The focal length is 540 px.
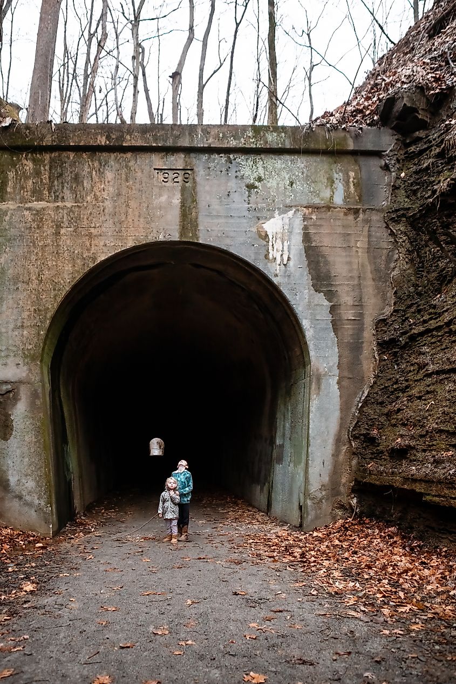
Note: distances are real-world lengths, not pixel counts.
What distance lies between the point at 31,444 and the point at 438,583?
5.95 meters

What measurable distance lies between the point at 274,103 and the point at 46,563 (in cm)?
1490

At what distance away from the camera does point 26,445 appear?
8289mm

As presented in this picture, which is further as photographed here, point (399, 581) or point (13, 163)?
point (13, 163)

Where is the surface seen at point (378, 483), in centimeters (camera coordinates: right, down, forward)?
(216, 204, 777)

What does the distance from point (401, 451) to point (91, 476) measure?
6.87 m

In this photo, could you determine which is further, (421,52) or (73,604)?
(421,52)

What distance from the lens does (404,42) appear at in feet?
39.2

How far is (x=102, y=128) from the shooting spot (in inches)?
347

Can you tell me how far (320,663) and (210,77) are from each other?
23.7 metres

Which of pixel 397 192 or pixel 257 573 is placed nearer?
pixel 257 573

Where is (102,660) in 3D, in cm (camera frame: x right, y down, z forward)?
(-93, 236, 401)

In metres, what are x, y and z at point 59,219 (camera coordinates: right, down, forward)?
(-2.72, -1.97, 8.73)

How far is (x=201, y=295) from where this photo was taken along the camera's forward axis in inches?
435

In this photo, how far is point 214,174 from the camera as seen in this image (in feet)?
29.5

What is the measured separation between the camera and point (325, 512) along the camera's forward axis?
8430 mm

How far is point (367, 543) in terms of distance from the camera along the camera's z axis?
23.6 feet

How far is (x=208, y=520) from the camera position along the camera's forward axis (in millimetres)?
10156

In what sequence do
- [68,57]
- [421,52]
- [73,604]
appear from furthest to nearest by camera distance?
[68,57] → [421,52] → [73,604]

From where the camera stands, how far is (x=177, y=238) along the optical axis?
28.9ft

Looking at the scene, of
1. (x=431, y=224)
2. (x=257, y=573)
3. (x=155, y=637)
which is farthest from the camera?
(x=431, y=224)

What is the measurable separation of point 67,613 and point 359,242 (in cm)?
675

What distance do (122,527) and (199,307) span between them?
477 cm
